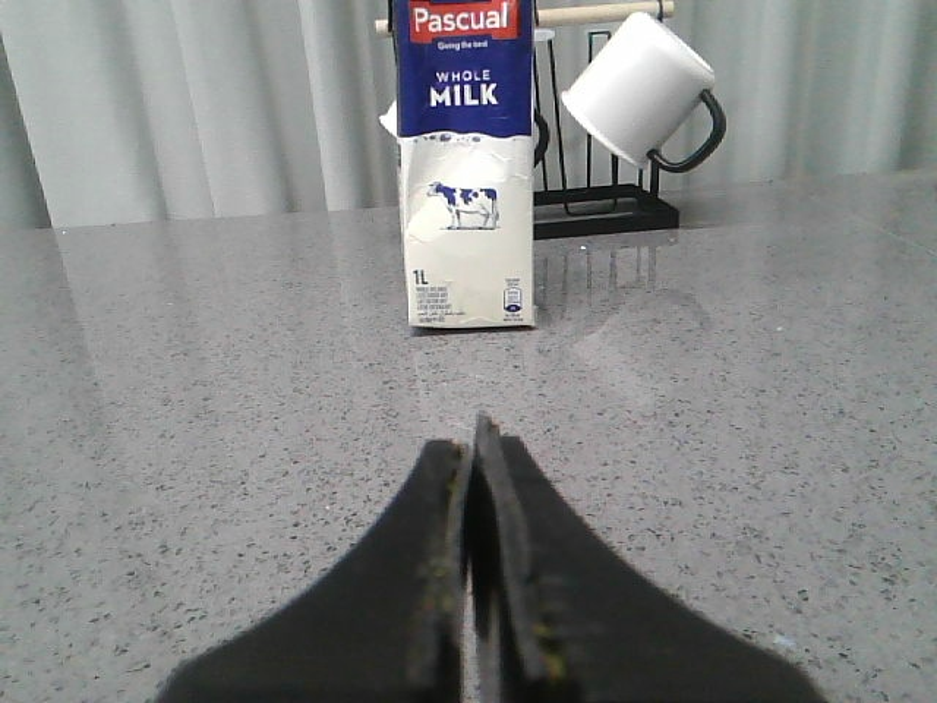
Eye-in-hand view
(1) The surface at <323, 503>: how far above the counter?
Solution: Its height is 0.0 cm.
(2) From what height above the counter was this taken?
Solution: The camera is at 16.2 cm.
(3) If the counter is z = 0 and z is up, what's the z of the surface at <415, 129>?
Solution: Its height is 11.8 cm.
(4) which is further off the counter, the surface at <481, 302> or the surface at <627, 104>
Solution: The surface at <627, 104> is higher.
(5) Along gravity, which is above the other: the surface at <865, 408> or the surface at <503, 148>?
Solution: It's the surface at <503, 148>.
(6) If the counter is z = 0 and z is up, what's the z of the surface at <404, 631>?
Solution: It's 11.3 cm up.
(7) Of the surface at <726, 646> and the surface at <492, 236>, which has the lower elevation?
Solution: It's the surface at <492, 236>.
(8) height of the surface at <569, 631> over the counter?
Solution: Its height is 11.1 cm.
